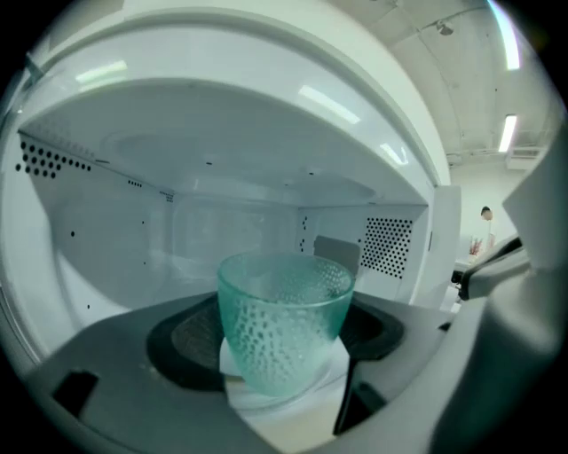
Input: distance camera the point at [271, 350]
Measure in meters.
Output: 0.050 meters
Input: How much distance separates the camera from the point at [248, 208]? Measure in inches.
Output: 12.1 inches
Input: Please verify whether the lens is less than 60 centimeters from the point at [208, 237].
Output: yes
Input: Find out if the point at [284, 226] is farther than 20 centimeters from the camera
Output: yes
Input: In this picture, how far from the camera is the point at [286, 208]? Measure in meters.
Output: 0.347 meters
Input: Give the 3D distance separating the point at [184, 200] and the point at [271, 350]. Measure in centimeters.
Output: 30.6 centimeters
